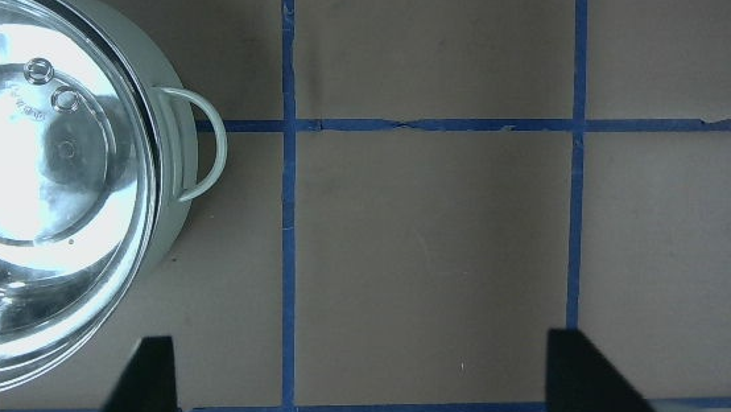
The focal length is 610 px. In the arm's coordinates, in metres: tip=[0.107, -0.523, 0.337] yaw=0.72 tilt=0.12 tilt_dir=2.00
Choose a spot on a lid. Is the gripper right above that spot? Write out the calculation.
Lid: pixel (20, 147)
Spot straight below the gripper: (314, 196)
Gap right in the picture ≈ -0.214 m
Gap up in the picture ≈ 0.048 m
Picture right, in the arm's axes = (cos(yaw), sin(yaw)) = (cos(0.72), sin(0.72)) = (0.752, 0.659)
Picture up, in the arm's axes = (-sin(yaw), cos(yaw)) = (-0.659, 0.752)
Move = gap right · picture right + gap up · picture up = -0.214 · (0.752, 0.659) + 0.048 · (-0.659, 0.752) = (-0.193, -0.105) m
New position = tip + move = (0.107, -0.523) + (-0.193, -0.105) = (-0.086, -0.628) m
Length of the move = √((-0.193)² + (-0.105)²) = 0.220 m
Lined up (within 0.02 m)? 0.220 ≥ 0.02, so no
